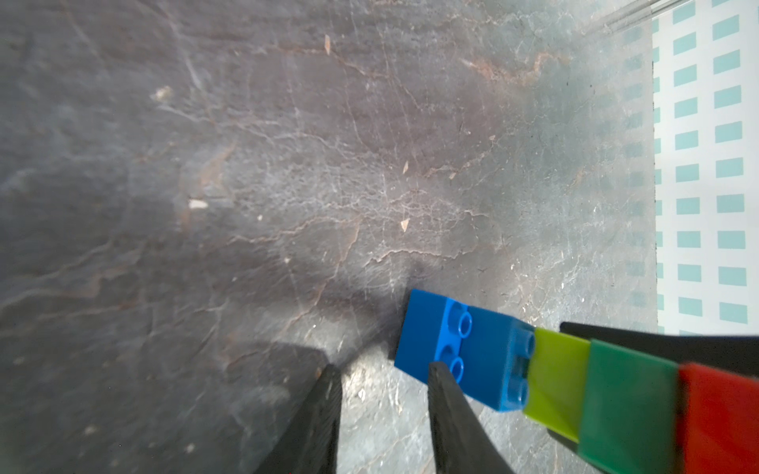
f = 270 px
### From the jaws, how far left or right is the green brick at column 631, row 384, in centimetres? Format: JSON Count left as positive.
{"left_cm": -7.1}

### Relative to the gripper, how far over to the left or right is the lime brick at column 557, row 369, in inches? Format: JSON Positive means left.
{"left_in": -2.5}

